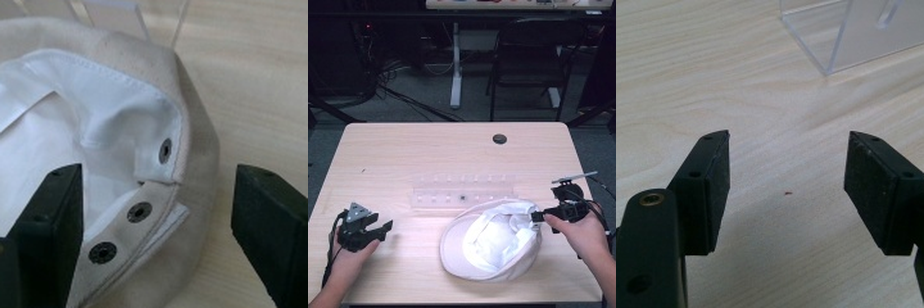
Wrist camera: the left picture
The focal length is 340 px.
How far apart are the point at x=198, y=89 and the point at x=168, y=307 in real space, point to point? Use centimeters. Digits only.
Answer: 12.3
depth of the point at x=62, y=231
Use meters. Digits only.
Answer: 0.073
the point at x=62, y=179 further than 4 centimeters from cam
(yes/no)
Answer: yes
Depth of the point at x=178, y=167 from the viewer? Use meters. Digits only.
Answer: 0.117
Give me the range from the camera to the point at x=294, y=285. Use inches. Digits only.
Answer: 2.9
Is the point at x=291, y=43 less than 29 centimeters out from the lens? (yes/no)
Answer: yes
